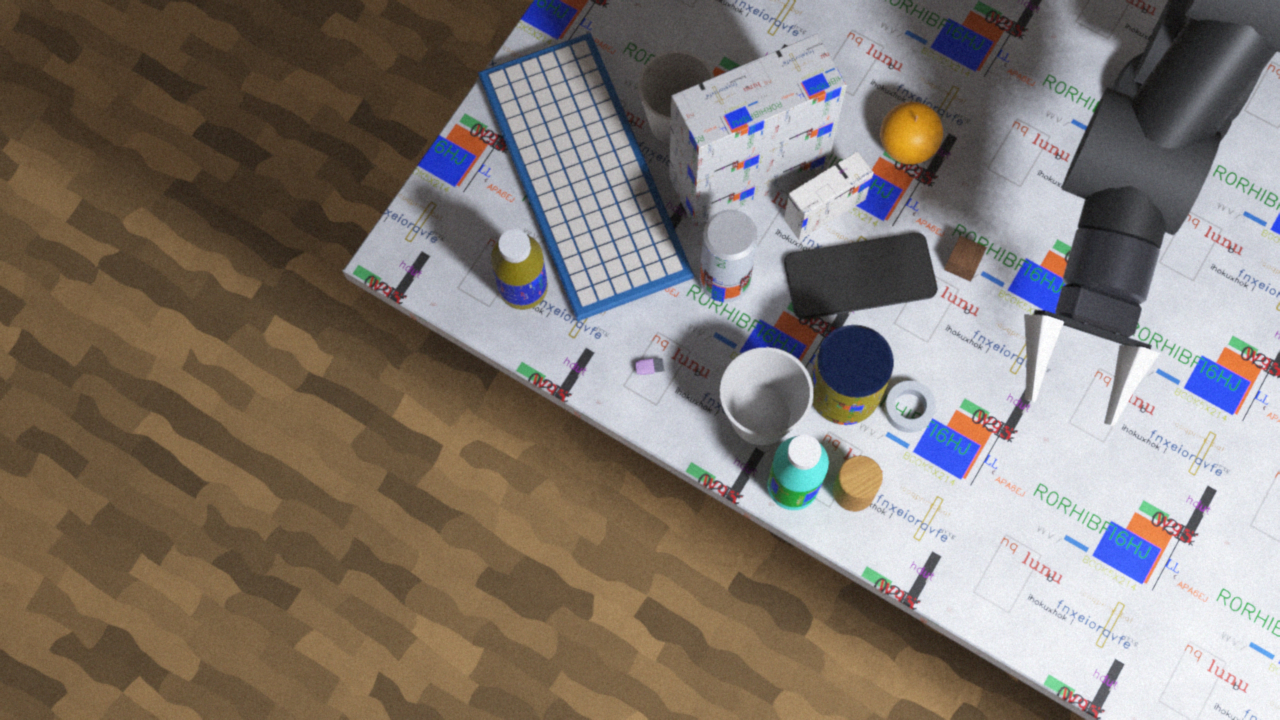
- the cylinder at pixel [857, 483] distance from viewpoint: 1.7 meters
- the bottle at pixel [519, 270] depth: 1.8 meters
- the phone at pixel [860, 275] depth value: 1.8 meters
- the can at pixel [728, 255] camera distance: 1.7 meters
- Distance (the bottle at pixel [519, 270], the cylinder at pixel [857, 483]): 0.4 meters
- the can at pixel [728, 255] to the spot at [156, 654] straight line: 1.3 meters
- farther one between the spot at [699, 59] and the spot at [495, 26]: the spot at [495, 26]
